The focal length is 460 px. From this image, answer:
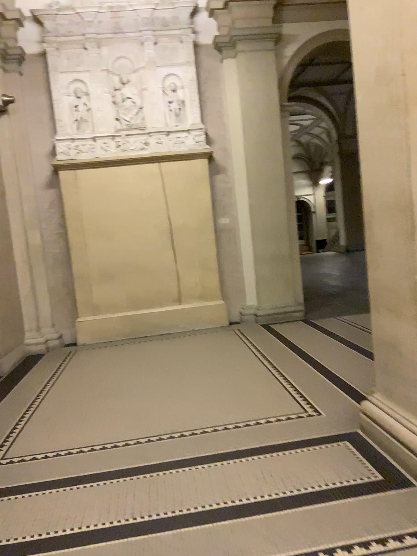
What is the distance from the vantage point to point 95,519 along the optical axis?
2398mm

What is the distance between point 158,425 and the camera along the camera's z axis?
138 inches

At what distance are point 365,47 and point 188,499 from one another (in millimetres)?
2668

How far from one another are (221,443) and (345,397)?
1.16 metres

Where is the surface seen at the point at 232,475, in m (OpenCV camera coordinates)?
(0.14, 1.18, 2.68)

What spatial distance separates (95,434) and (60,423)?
434 millimetres

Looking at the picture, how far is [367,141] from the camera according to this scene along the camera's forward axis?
105 inches

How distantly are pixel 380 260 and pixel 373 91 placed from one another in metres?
0.94

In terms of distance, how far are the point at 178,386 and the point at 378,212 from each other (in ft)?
8.28

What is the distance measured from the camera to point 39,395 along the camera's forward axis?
4.43 metres

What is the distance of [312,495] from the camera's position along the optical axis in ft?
7.93

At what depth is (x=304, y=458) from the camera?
9.20 ft

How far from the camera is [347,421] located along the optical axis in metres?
3.26

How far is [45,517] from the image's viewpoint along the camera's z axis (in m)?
2.46

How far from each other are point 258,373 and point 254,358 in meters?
0.50

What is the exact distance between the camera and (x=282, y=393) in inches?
154

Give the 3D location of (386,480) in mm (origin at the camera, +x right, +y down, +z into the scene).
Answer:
(960, 1116, 2480)

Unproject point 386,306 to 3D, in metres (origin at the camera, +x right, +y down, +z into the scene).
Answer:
(1.03, 0.20, 2.66)
